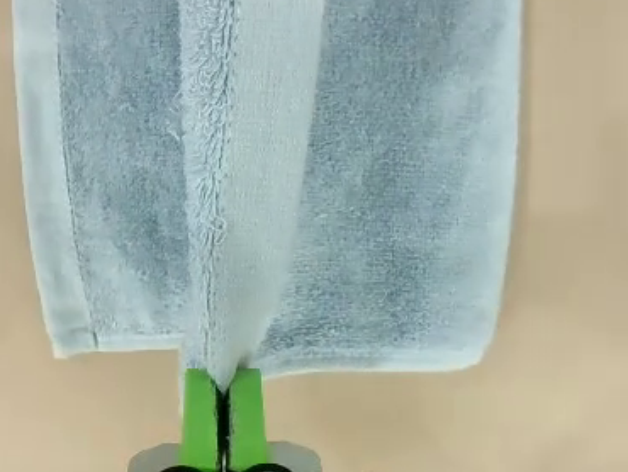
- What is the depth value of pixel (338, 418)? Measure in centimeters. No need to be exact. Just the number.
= 24
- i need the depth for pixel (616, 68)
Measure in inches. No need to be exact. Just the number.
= 8
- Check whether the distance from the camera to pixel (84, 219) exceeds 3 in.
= yes
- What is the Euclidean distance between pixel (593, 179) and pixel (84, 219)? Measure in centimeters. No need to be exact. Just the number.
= 19
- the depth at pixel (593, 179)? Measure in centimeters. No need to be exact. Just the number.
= 22
